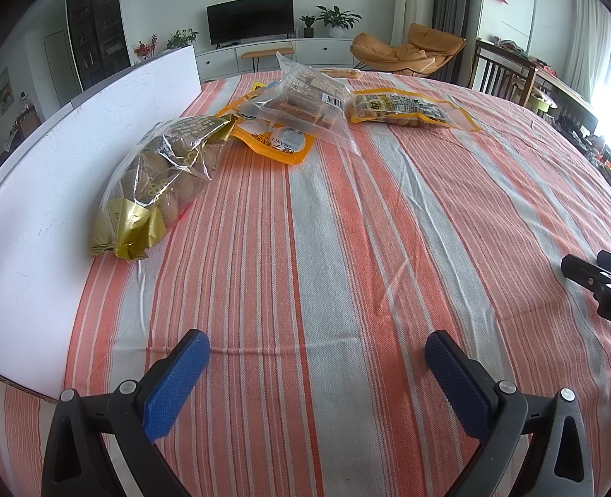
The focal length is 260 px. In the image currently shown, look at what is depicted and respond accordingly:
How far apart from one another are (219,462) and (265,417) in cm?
3.1

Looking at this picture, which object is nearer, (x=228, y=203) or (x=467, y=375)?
(x=467, y=375)

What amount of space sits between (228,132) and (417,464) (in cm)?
22.1

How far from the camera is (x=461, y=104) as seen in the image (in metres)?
0.324

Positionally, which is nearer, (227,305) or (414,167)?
(227,305)

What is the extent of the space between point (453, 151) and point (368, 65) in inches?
67.60

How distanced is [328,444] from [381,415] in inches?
0.99

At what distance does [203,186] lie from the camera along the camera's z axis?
17.2 cm

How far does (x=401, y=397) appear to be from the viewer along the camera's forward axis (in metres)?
0.090

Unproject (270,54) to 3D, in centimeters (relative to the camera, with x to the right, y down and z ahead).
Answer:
(-33.5, -176.1, 180.1)

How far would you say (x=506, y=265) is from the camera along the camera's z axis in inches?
5.06

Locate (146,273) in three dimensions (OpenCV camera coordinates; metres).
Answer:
(-0.098, 0.015, 0.134)

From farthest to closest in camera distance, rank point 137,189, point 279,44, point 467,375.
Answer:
point 279,44 → point 137,189 → point 467,375

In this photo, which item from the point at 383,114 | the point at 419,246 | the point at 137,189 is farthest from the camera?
the point at 383,114

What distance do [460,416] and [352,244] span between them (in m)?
0.104

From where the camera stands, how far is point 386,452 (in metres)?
0.075

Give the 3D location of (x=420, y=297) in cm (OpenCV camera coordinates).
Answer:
(5.9, 2.5, 12.0)

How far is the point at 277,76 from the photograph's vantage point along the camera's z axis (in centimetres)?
38.1

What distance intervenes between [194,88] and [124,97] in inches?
8.39

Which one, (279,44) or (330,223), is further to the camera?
(279,44)

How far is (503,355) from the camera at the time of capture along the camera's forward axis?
0.094 metres

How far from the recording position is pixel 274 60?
6.377 ft

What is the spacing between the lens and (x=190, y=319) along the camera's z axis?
11.6 centimetres
